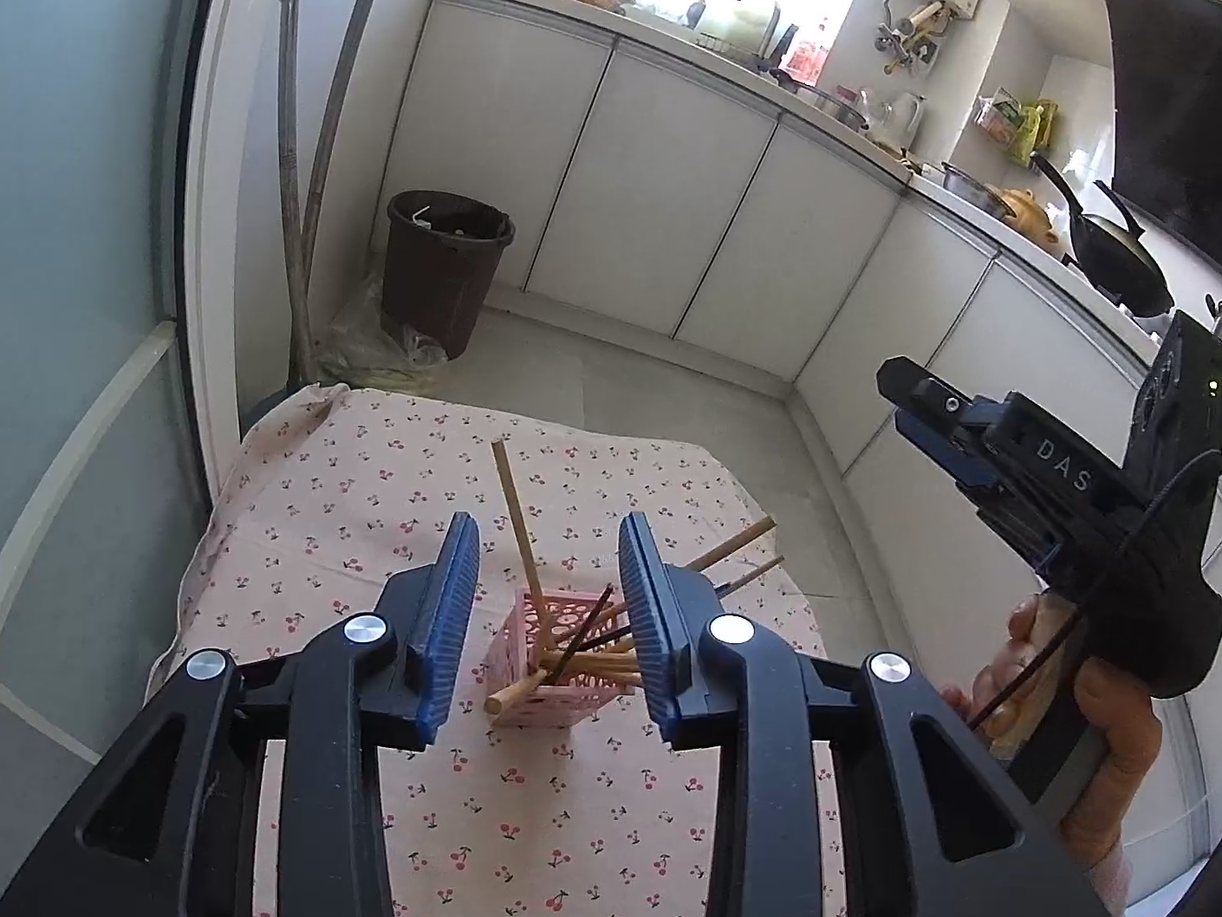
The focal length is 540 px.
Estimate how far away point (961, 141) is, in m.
1.144
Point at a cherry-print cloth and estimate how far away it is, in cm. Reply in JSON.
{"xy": [568, 842], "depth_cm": 28.6}
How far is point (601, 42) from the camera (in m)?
0.937
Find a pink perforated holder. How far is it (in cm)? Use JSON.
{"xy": [554, 705], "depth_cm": 31.4}
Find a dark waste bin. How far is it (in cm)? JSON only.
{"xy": [438, 271], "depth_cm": 96.5}
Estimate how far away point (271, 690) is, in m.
0.066
